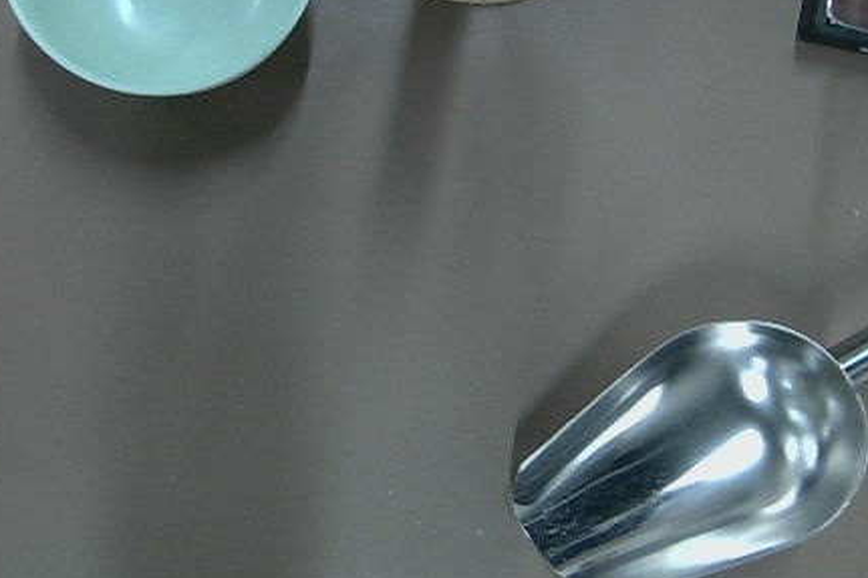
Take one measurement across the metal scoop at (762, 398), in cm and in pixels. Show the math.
Physical size ≈ 9.0 cm
Endpoints: (736, 322), (809, 534)
Size in pixels = √((809 - 736)² + (534 - 322)²) = 224 px
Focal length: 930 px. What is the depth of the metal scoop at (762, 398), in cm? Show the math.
Distance = focal length × physical size / size in pixels = 930 × 9.0 / 224 = 37.4 cm
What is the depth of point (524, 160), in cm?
42.6
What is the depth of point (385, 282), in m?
0.423
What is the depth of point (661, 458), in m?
0.397
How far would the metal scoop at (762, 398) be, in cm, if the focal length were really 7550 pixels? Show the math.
Distance = focal length × physical size / size in pixels = 7550 × 9.0 / 224 = 303.3 cm
